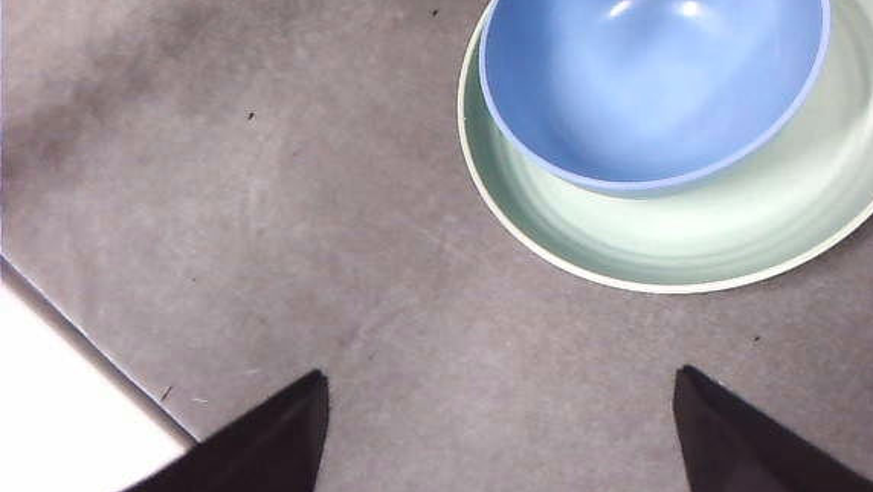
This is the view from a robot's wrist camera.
**Question:** how much left or right till im lined up with the green plate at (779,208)
Tell me briefly.
**Answer:** Should be 11.7 centimeters right.

**Question:** which way to nudge the arm for the blue bowl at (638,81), left or right
Tell me briefly.
**Answer:** Right!

**Question:** Distance from the jaw tips to the blue bowl along the approach axis? Tell me briefly.
**Answer:** 23.2 centimeters more.

**Question:** Is the green plate beyond where the jaws end up after a 7 centimeters advance along their pointing direction? (Y/N)
**Answer:** Y

